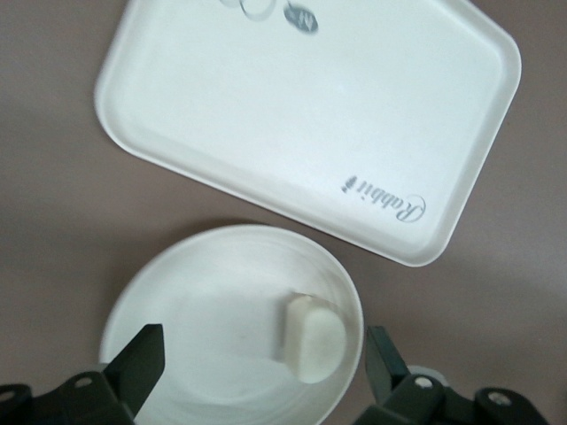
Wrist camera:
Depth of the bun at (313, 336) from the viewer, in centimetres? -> 25.7 centimetres
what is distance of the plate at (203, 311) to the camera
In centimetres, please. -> 26.3 centimetres
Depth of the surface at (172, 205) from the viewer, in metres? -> 0.248 metres
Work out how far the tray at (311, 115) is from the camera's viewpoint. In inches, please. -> 10.4 inches
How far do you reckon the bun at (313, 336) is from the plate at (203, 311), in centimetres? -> 8.6 centimetres
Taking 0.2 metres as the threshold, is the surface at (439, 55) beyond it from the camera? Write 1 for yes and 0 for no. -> 1
